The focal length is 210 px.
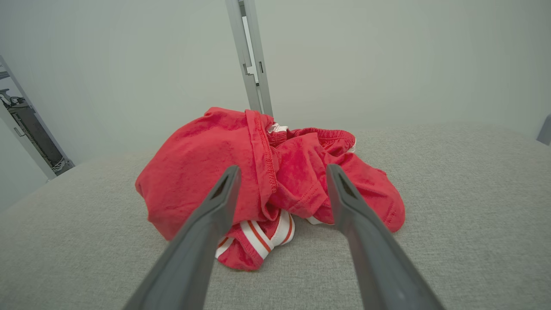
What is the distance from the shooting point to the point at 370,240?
0.068 meters

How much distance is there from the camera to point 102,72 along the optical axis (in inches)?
30.15

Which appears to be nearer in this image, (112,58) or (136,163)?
(136,163)

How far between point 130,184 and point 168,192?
24.6 centimetres

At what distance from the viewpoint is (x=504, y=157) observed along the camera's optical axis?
296 mm

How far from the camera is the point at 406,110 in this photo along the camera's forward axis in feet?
2.261

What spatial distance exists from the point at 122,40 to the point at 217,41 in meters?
0.338

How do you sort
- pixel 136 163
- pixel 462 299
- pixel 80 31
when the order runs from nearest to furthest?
pixel 462 299 → pixel 136 163 → pixel 80 31

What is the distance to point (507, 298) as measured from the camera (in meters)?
0.154

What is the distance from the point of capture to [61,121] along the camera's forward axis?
89.8 cm

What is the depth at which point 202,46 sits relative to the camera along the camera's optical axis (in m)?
0.681

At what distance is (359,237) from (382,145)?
13.47 inches

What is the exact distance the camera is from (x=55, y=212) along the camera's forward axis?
35.2 cm

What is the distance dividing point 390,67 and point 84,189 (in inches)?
32.47

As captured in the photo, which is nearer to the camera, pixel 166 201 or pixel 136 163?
pixel 166 201

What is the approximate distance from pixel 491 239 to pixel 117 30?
1017 mm

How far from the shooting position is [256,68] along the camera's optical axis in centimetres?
69.5

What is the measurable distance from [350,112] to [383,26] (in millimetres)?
259

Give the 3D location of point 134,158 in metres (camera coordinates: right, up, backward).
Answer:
(-0.333, -0.009, -0.497)

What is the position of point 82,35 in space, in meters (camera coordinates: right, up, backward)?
(-0.675, 0.415, -0.709)

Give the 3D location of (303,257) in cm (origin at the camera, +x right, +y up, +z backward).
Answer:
(2.8, -10.3, -21.2)

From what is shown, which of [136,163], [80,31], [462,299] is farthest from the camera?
[80,31]
